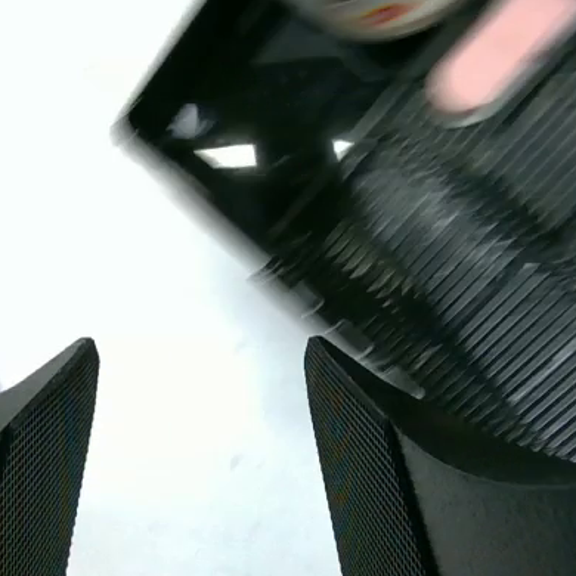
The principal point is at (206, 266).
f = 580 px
Find x, y, z, in millimeters, such that the pink eraser is at the fingertip point plus (x, y, z) along the camera axes x right, y forward, z up.
(112, 63, 106)

